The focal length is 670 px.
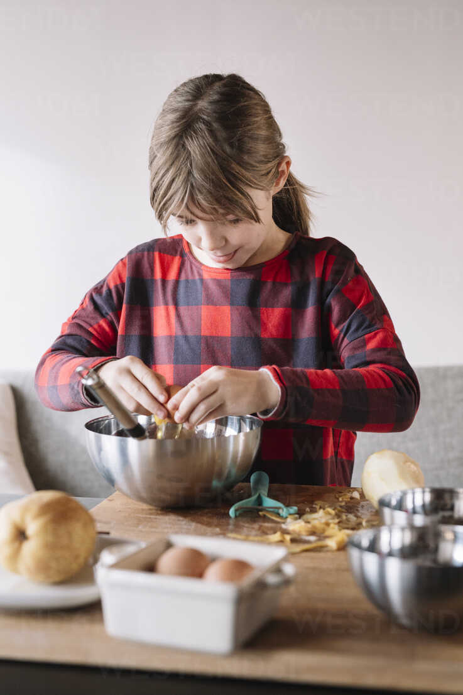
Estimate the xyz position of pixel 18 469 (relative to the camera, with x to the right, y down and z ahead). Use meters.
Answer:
(-0.74, 0.43, 2.32)

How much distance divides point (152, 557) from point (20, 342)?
217 centimetres

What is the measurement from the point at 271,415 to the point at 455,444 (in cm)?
145

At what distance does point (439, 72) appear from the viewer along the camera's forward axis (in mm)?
2416

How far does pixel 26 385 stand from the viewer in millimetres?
2447

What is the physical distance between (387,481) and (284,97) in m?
1.89

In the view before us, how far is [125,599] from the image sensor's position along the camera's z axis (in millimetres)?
597

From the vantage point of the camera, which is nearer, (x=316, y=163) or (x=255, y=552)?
(x=255, y=552)

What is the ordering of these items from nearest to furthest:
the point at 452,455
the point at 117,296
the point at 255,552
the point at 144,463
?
the point at 255,552, the point at 144,463, the point at 117,296, the point at 452,455

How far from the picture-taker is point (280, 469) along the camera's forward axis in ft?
4.48

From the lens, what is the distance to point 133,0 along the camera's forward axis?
255 centimetres

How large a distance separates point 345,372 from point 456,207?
1560 mm

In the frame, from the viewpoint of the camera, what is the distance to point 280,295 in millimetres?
1384

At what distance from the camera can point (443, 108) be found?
7.97ft

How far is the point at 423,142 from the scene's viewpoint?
244cm

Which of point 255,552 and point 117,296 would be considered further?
point 117,296

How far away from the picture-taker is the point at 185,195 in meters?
1.14

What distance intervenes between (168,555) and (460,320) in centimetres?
204

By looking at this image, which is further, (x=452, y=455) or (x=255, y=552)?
(x=452, y=455)

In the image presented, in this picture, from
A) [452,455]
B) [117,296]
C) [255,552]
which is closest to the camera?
[255,552]

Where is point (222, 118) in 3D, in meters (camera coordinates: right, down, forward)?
(-0.02, -0.41, 1.18)

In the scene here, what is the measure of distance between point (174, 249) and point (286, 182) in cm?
29

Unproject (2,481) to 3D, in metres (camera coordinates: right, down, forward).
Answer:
(-0.77, 0.45, 2.23)
